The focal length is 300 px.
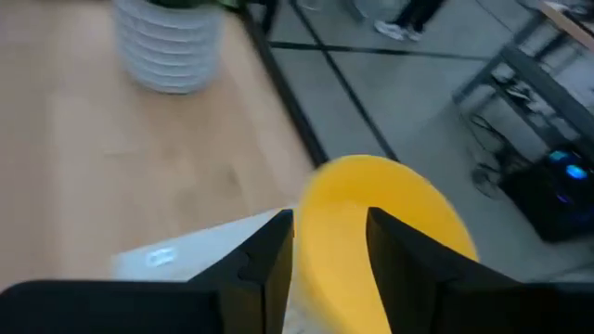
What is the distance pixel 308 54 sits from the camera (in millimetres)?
2131

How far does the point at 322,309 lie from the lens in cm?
13.5

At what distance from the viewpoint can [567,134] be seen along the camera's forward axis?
6.667 ft

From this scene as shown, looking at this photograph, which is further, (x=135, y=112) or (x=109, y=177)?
(x=135, y=112)

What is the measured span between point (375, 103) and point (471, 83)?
930mm

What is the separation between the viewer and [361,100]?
2033 mm

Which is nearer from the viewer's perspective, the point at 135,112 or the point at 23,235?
the point at 23,235

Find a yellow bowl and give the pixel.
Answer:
(343, 223)

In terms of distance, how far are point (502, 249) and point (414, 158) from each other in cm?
71.0

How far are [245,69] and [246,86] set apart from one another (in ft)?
0.143

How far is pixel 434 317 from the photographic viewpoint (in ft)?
0.203

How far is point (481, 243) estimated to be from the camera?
166.5cm

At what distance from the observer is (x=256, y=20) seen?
56.0 cm

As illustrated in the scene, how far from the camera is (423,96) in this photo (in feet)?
7.709

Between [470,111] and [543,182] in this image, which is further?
[470,111]

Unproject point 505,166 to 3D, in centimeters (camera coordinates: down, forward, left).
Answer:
(-1.3, 212.8, -148.0)

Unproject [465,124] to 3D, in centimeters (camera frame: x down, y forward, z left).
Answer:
(-34.1, 233.2, -130.5)

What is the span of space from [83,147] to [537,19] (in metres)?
2.652
